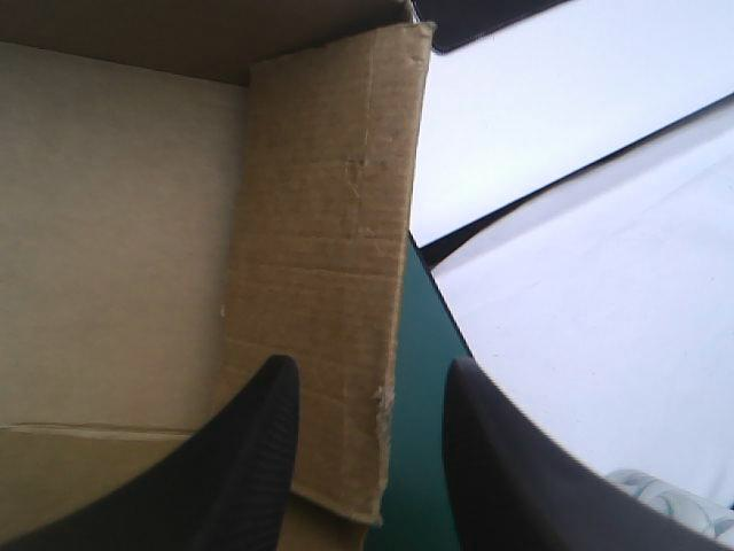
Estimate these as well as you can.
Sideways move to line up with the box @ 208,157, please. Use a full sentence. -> The left/right displacement of the box @ 208,157 relative to the tool tip is 8.1 cm to the left.
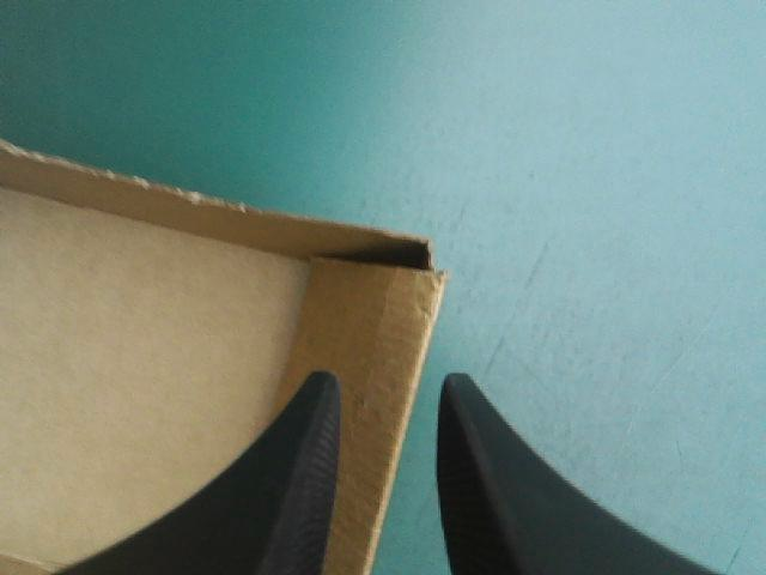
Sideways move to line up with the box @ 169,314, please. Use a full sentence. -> The left/right displacement of the box @ 169,314 relative to the tool tip is 10.1 cm to the left.
